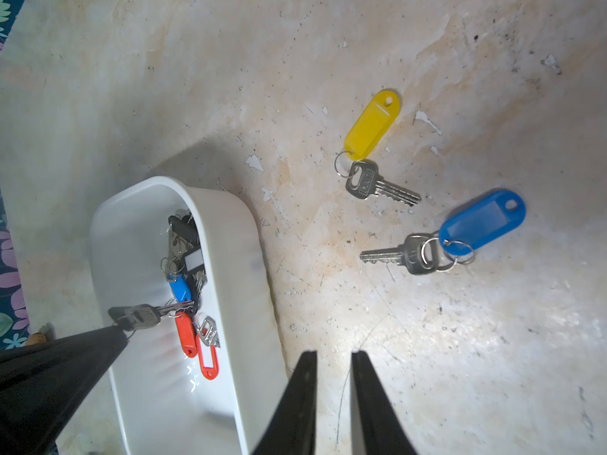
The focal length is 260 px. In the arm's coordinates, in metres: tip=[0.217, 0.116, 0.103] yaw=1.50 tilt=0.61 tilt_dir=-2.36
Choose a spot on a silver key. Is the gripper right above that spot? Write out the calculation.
Silver key: at (403, 255)
Where the gripper would land: (389, 287)
Error right in the picture ≈ 0.009 m
Error up in the picture ≈ 0.023 m
Picture right, in the arm's axes = (cos(yaw), sin(yaw)) = (cos(1.50), sin(1.50)) = (0.071, 0.997)
Picture up, in the arm's axes = (-sin(yaw), cos(yaw)) = (-0.997, 0.071)
Move = error right * picture right + error up * picture up = 0.009 * (0.071, 0.997) + 0.023 * (-0.997, 0.071) = (-0.022, 0.011) m
Target = tip + move = (0.217, 0.116) + (-0.022, 0.011) = (0.195, 0.127) m
Distance to move = sqrt((-0.022)^2 + 0.011^2) = 0.025 m
Lined up (within 0.02 m)? 0.025 >= 0.02, so no
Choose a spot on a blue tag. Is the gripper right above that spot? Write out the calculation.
Blue tag: at (480, 224)
Where the gripper would land: (389, 287)
Error right in the picture ≈ 0.052 m
Error up in the picture ≈ 0.044 m
Picture right, in the arm's axes = (cos(yaw), sin(yaw)) = (cos(1.50), sin(1.50)) = (0.071, 0.997)
Picture up, in the arm's axes = (-sin(yaw), cos(yaw)) = (-0.997, 0.071)
Move = error right * picture right + error up * picture up = 0.052 * (0.071, 0.997) + 0.044 * (-0.997, 0.071) = (-0.040, 0.055) m
Target = tip + move = (0.217, 0.116) + (-0.040, 0.055) = (0.177, 0.171) m
Distance to move = sqrt((-0.040)^2 + 0.055^2) = 0.068 m
Lined up (within 0.02 m)? 0.068 >= 0.02, so no
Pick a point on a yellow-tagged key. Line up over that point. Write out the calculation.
Yellow-tagged key: at (380, 113)
Where the gripper would land: (389, 287)
Error right in the picture ≈ -0.008 m
Error up in the picture ≈ 0.110 m
Picture right, in the arm's axes = (cos(yaw), sin(yaw)) = (cos(1.50), sin(1.50)) = (0.071, 0.997)
Picture up, in the arm's axes = (-sin(yaw), cos(yaw)) = (-0.997, 0.071)
Move = error right * picture right + error up * picture up = -0.008 * (0.071, 0.997) + 0.110 * (-0.997, 0.071) = (-0.110, 0.000) m
Target = tip + move = (0.217, 0.116) + (-0.110, 0.000) = (0.107, 0.116) m
Distance to move = sqrt((-0.110)^2 + 0.000^2) = 0.110 m
Lined up before the move (within 0.02 m)? 0.110 >= 0.02, so no
